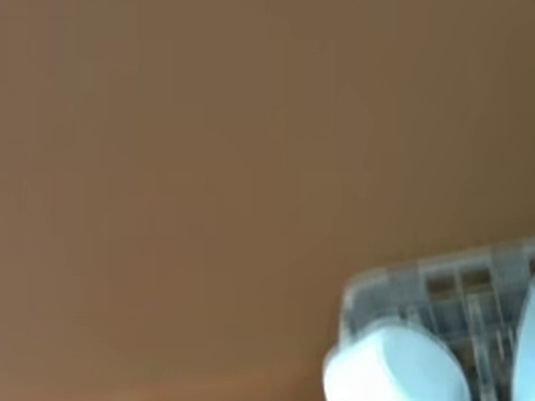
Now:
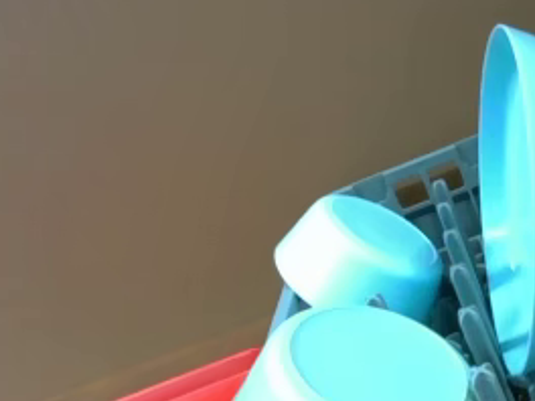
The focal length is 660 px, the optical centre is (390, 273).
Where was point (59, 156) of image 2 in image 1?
[102, 206]
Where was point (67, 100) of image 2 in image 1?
[116, 158]
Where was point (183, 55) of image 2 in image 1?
[238, 135]
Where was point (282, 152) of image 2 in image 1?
[323, 231]
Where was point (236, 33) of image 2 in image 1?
[294, 122]
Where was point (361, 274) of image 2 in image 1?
out of view
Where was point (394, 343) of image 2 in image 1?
out of view
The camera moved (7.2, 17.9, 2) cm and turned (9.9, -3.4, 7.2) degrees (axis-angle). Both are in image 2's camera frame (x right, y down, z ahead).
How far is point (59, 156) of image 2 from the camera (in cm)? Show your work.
In image 1: (102, 206)
Lens distortion: small
Without the rotation = (102, 206) rotated by (-9.9, 3.4, -7.2) degrees = (148, 354)
Disparity in y = 354 - 156 = 198 px
Pixels from centre = 354 - 273 = 81 px
Depth = (focal length * move down - pixels from centre * move ahead) / disparity = (660 * 17.9 - 81 * 2) / 198 = (11814 - 162) / 198 = 11652 / 198 = 58.8 cm
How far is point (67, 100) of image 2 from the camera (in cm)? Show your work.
In image 1: (116, 158)
Lens distortion: small
Without the rotation = (116, 158) rotated by (-9.9, 3.4, -7.2) degrees = (159, 306)
Disparity in y = 306 - 100 = 206 px
Pixels from centre = 306 - 273 = 33 px
Depth = (focal length * move down - pixels from centre * move ahead) / disparity = (660 * 17.9 - 33 * 2) / 206 = (11814 - 66) / 206 = 11748 / 206 = 57.0 cm
